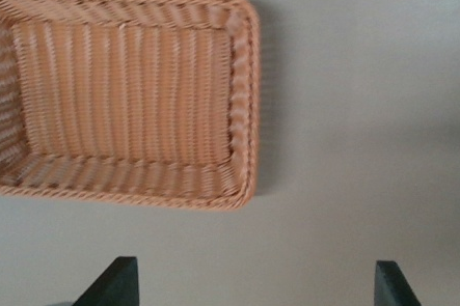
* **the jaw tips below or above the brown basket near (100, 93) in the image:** below
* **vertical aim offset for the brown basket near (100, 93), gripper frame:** 7.7 cm up
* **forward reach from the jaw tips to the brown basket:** 35.0 cm
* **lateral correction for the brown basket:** 22.1 cm left
